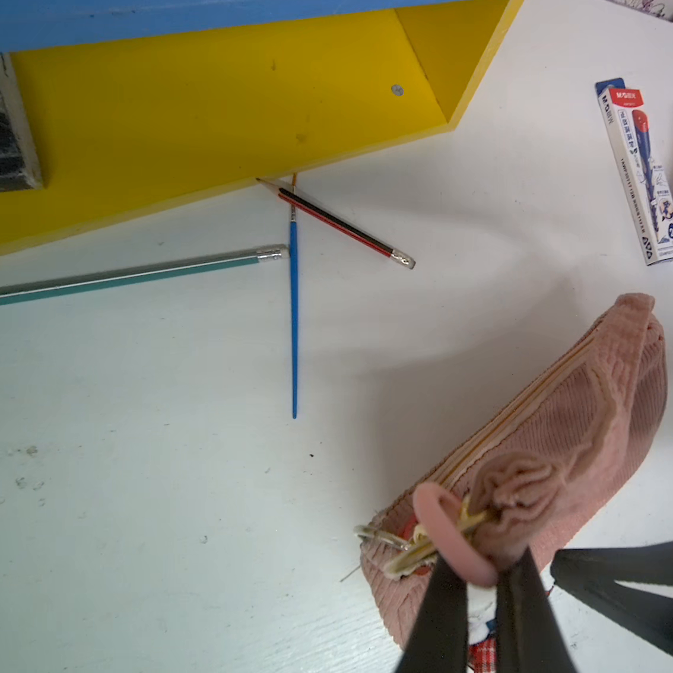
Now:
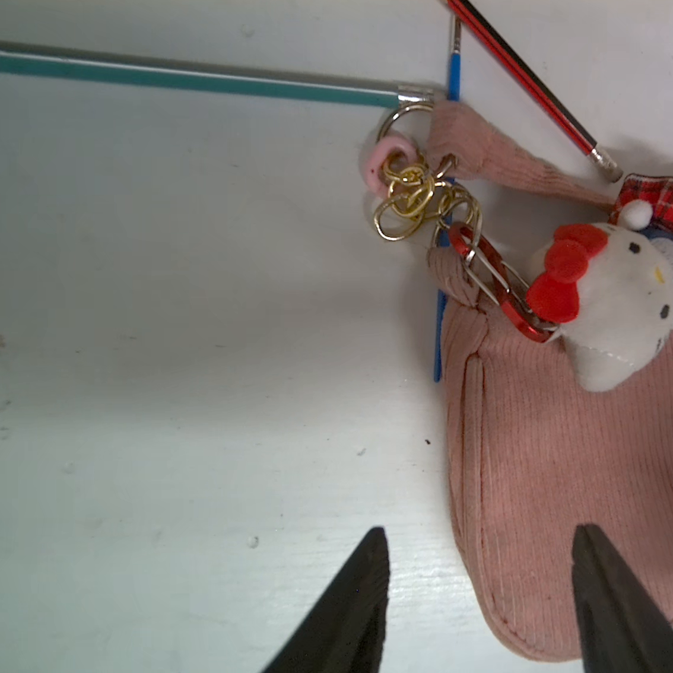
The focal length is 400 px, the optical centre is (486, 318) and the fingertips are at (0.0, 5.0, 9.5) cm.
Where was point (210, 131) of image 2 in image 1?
[145, 303]
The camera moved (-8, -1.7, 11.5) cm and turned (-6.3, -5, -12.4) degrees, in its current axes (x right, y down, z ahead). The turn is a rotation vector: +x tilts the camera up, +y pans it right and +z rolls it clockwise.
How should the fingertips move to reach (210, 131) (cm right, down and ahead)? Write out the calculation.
In image 1: (145, 303)
Lens distortion: small, but non-square pixels can throw off triangulation
Estimated depth ≈ 13.9 cm
Right of the camera ≈ -9.6 cm
Down from the camera ≈ -6.1 cm
From the fingertips = (right, down, depth) - fingertips = (-9.6, -6.1, 13.9) - (0.0, 5.0, 9.5) = (-9.6, -11.1, 4.4) cm
Between the fingers? no
